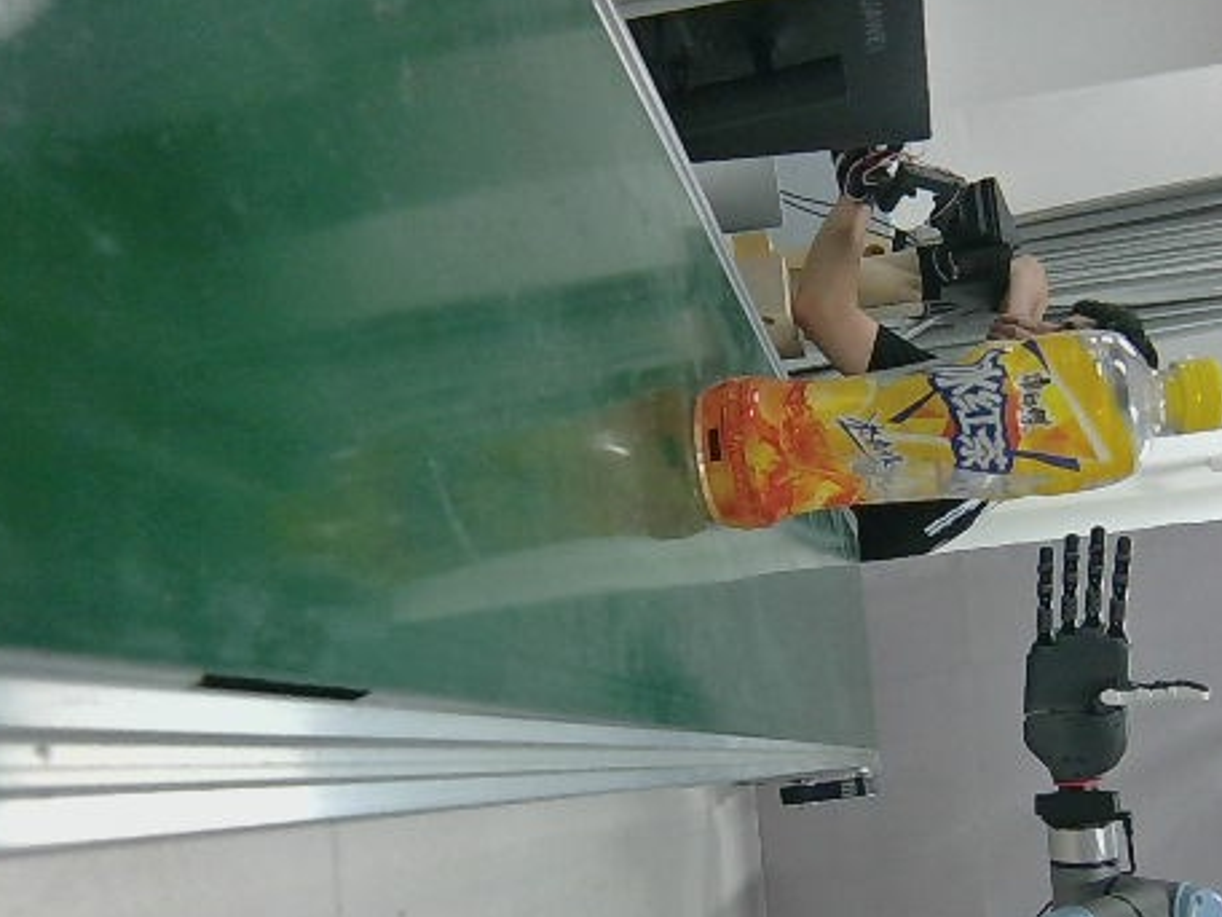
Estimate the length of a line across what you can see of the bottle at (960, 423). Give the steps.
Actual span ≈ 5.7 cm
Opposite edges: (952, 363), (971, 496)
Span in pixels = √((971 - 952)² + (496 - 363)²) = 134 px
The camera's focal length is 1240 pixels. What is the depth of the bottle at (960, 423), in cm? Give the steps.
Depth = focal length × actual span / span in pixels = 1240 × 5.7 / 134 = 52.7 cm
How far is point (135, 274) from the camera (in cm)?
16.0
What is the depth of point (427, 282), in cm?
25.6
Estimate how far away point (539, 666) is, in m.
0.30
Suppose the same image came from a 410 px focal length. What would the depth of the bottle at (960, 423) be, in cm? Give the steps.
Depth = focal length × actual span / span in pixels = 410 × 5.7 / 134 = 17.4 cm
